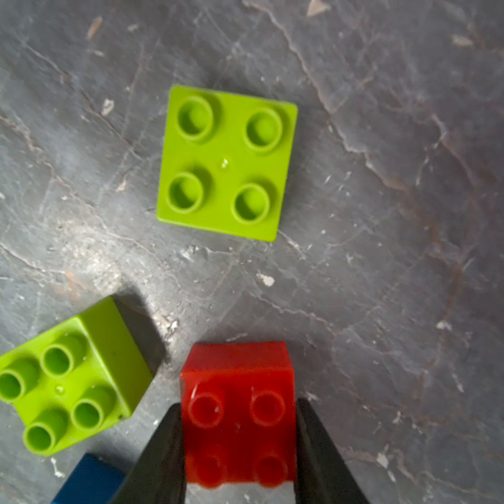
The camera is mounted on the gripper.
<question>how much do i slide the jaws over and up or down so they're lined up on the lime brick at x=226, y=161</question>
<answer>0.3cm left and 7.5cm up.</answer>
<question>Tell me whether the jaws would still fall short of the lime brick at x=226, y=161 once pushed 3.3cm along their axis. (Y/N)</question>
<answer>N</answer>
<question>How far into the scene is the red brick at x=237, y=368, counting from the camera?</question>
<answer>About 8.2cm from the camera.</answer>
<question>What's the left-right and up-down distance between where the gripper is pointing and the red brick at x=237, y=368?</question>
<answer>You'd go 0.1cm left and 2.6cm up.</answer>
